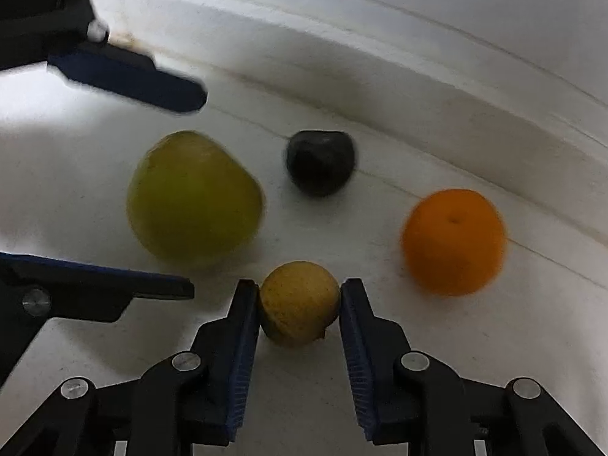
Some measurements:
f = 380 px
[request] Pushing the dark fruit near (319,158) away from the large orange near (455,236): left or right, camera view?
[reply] Left.
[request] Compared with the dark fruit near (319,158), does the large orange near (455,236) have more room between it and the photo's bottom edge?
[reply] No.
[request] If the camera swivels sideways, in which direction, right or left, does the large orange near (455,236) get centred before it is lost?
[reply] Right.
